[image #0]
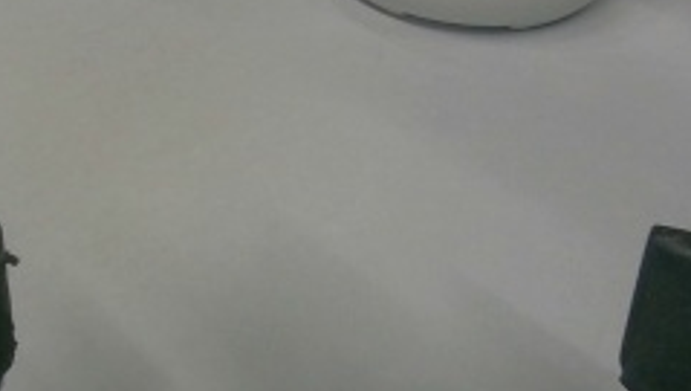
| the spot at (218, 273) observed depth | 15 centimetres |
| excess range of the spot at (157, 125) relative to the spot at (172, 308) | 5 centimetres |
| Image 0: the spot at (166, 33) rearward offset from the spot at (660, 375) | 14 centimetres |
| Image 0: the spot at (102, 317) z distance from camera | 14 centimetres |
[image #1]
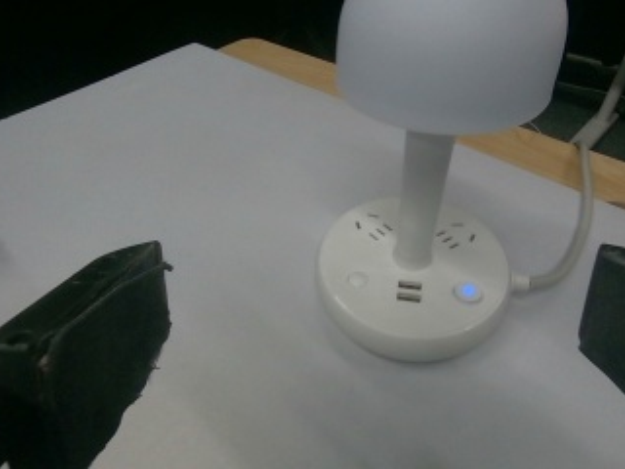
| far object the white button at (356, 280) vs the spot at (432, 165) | the white button at (356, 280) |
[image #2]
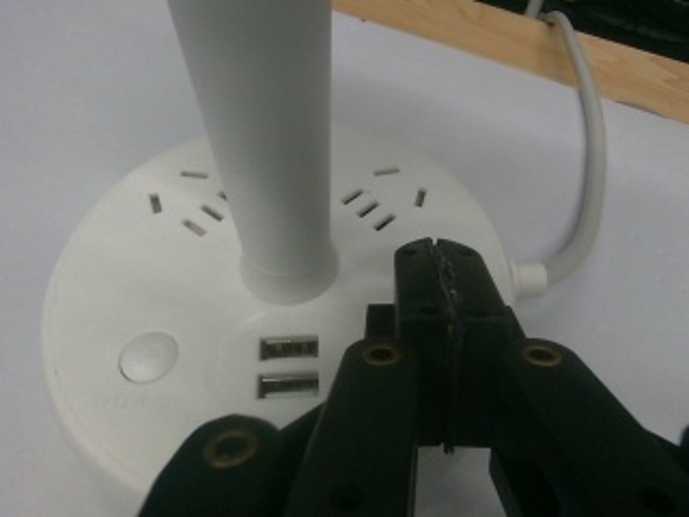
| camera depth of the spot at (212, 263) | 12 centimetres |
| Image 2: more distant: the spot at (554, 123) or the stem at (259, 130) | the spot at (554, 123) |
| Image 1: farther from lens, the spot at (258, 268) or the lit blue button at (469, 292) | the spot at (258, 268) |
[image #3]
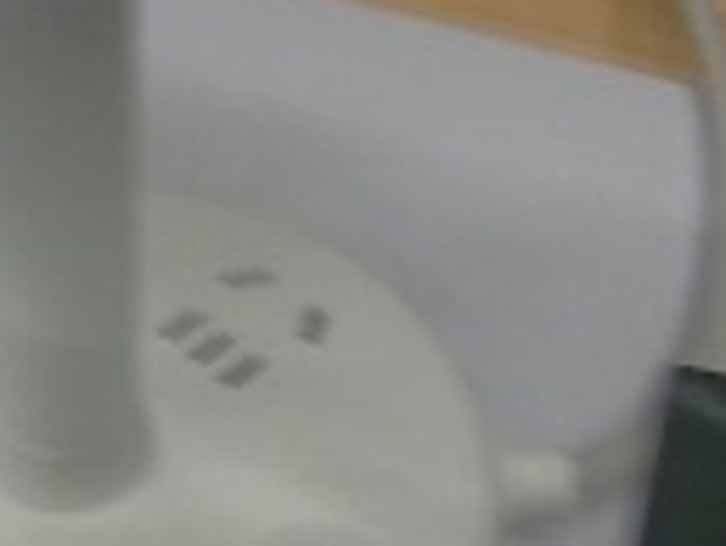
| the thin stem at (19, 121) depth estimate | 12 centimetres |
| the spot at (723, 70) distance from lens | 29 centimetres |
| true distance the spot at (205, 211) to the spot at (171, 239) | 1 centimetre |
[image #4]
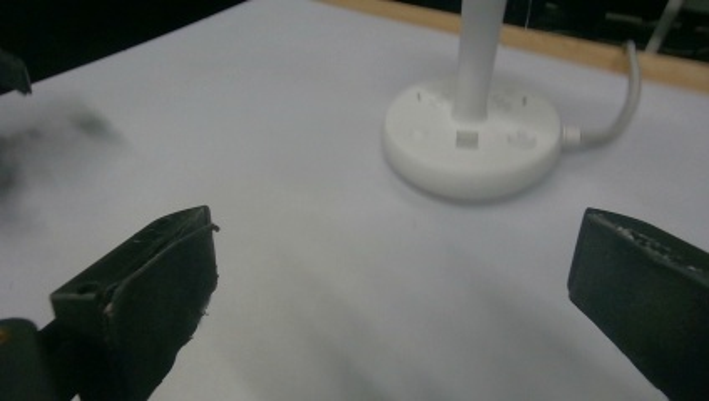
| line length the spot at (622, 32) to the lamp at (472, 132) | 192 centimetres |
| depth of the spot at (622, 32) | 162 centimetres |
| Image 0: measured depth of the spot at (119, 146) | 18 centimetres |
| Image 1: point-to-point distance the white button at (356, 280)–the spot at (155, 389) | 13 centimetres |
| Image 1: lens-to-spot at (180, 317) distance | 27 centimetres |
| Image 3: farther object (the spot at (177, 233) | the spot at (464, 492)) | the spot at (177, 233) |
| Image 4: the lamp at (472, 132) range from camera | 23 centimetres |
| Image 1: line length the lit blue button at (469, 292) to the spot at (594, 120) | 161 centimetres |
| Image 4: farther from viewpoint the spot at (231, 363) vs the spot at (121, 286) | the spot at (231, 363) |
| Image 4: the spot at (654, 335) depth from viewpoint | 7 centimetres |
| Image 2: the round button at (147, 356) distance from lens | 11 centimetres |
